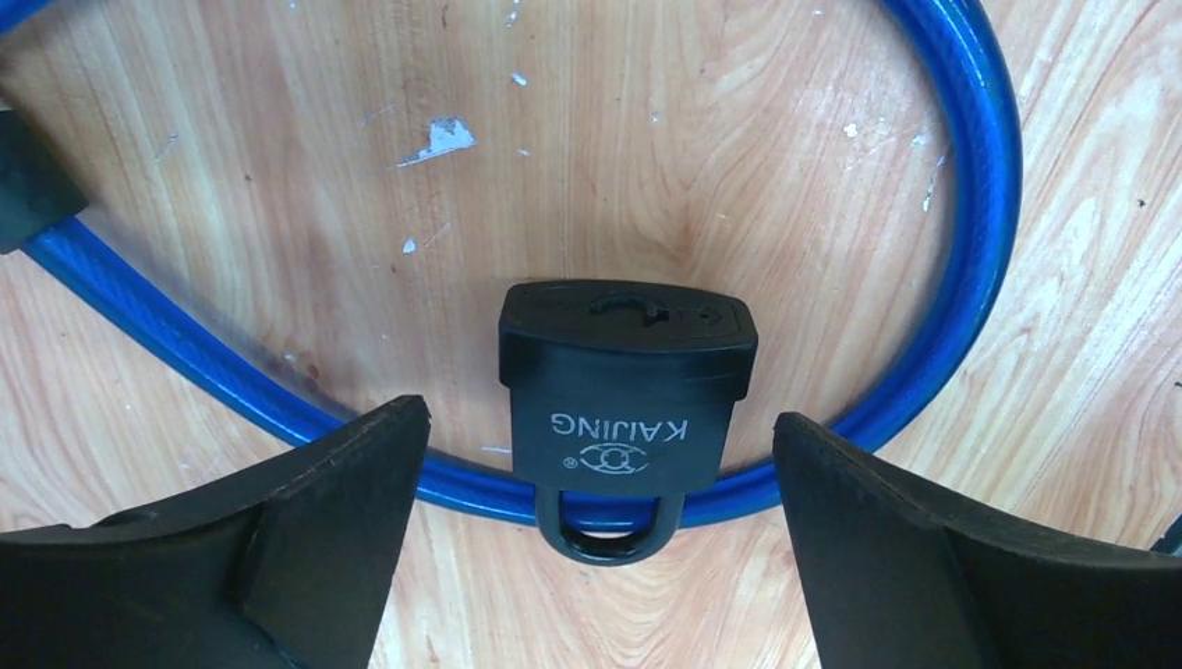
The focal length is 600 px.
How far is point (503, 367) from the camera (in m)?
0.134
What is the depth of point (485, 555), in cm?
21.1
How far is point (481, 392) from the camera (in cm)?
16.9
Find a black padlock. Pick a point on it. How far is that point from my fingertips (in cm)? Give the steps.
Where the fingertips would meet: at (598, 416), depth ~ 14.9 cm
Black padlock: at (626, 354), depth ~ 12.5 cm
Forward = object depth - fingertip depth = 12.5 - 14.9 = -2.4 cm
Right of the fingertips ~ 0.6 cm
Down from the fingertips ~ -1.6 cm
Straight-line distance = sqrt(forward**2 + right**2 + down**2) = sqrt((-2.4)**2 + 0.6**2 + (-1.6)**2) = 2.9 cm
